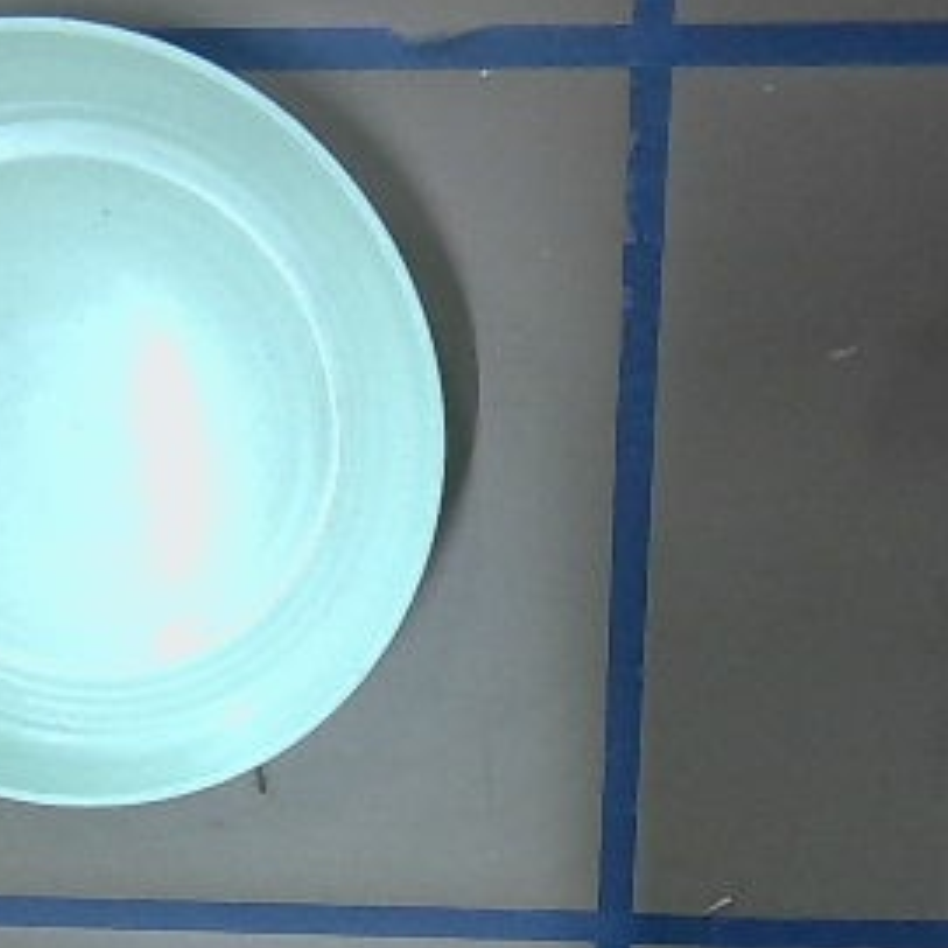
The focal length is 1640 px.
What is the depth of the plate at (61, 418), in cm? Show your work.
True size ~ 19.4 cm
Opposite edges: (57, 22), (57, 802)
Size in the image = 802 - 22 = 780 px
Depth = focal length * true size / size in the image = 1640 * 19.4 / 780 = 40.8 cm
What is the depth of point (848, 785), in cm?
44.7
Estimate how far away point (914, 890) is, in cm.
45.6
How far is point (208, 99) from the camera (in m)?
0.383
